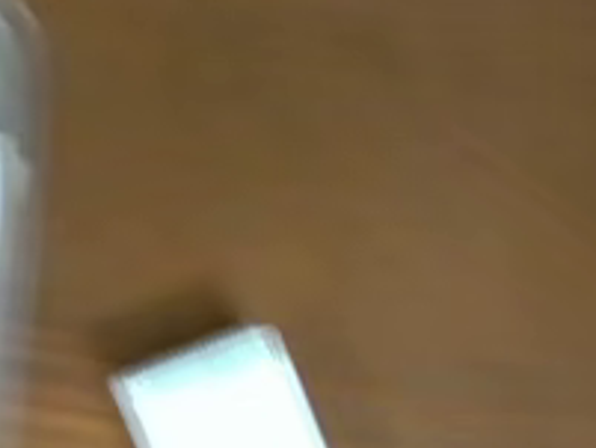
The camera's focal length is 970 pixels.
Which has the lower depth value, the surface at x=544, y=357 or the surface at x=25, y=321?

the surface at x=25, y=321

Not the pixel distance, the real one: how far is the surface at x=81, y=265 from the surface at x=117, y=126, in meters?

0.05 m

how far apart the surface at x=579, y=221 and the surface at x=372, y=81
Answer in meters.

0.09 m

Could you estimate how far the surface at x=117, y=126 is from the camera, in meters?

0.34 m

